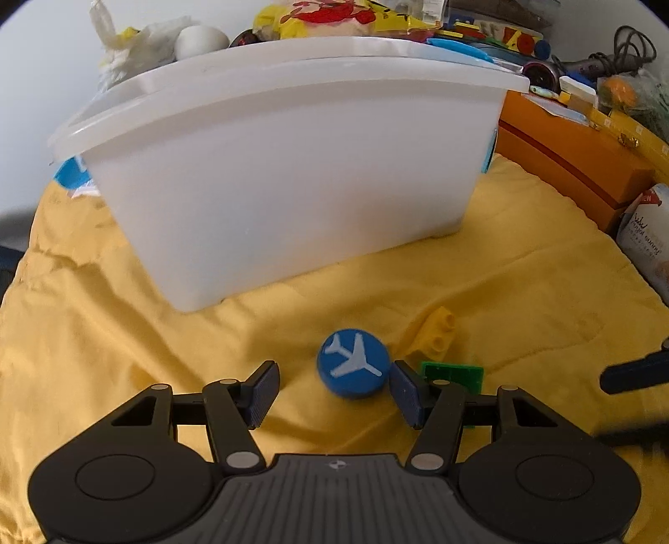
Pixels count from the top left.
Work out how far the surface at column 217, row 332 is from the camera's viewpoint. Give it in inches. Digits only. 7.1
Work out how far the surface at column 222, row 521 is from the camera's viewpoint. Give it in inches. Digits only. 1.6
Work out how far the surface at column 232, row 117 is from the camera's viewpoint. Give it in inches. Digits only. 4.2
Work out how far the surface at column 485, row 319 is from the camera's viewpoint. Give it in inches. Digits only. 7.2
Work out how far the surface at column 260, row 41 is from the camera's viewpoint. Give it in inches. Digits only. 15.8
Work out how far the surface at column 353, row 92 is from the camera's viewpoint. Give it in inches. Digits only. 4.6
